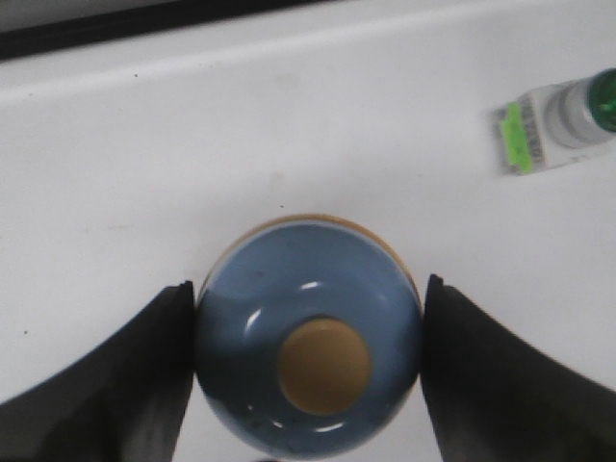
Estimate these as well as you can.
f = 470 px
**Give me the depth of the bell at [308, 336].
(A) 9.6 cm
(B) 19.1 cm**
A

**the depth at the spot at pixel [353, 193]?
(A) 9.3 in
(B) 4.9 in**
A

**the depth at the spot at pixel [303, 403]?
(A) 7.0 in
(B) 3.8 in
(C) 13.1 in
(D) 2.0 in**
B

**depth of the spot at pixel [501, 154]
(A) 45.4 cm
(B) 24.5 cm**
B

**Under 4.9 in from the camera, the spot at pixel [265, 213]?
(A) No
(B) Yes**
A

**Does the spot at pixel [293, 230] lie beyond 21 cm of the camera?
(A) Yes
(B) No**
B

